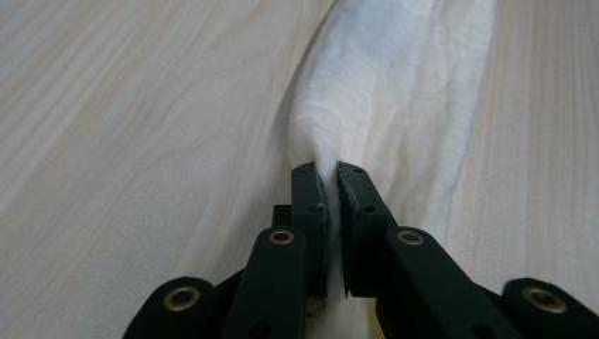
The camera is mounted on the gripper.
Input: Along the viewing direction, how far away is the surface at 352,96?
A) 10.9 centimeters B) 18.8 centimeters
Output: A
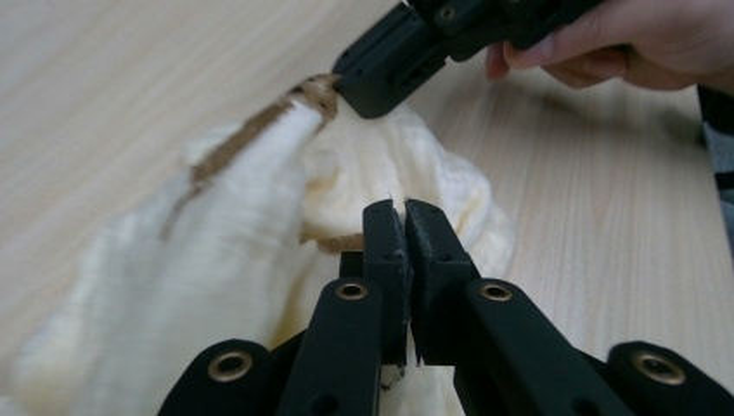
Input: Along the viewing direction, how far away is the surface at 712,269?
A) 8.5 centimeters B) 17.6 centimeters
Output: B
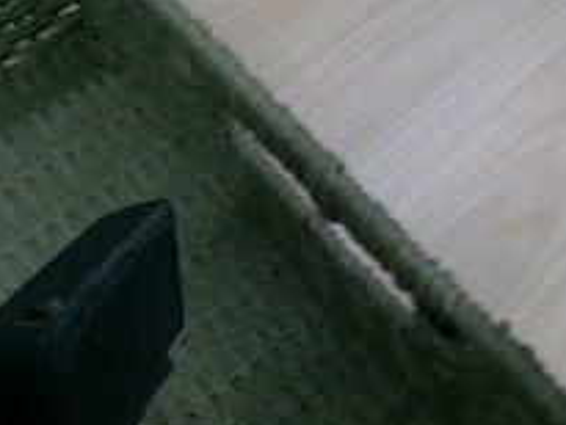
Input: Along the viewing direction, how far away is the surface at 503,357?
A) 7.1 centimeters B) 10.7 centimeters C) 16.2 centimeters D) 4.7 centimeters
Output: B
